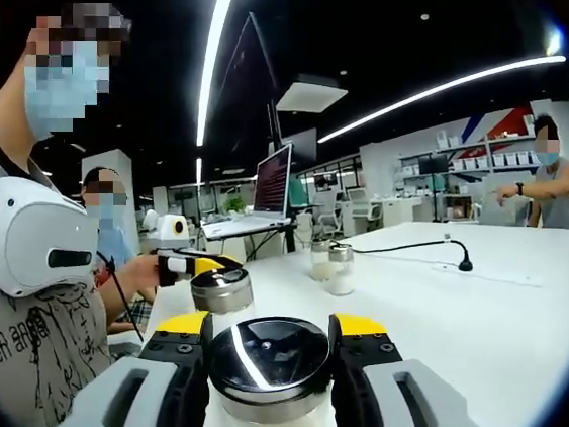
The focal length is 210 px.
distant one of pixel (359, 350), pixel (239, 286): pixel (239, 286)
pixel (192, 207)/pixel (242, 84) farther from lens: pixel (192, 207)
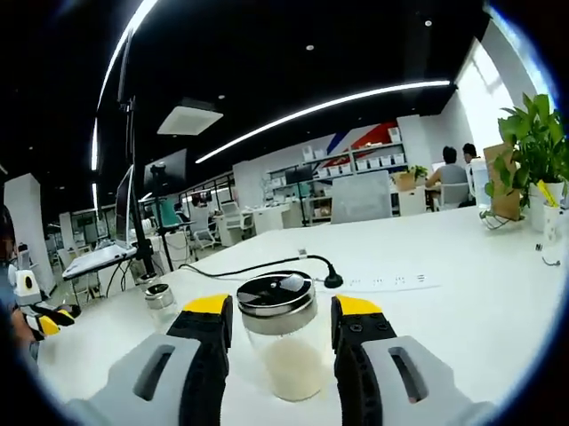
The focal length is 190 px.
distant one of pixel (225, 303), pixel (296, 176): pixel (296, 176)
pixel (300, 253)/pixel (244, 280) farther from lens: pixel (244, 280)
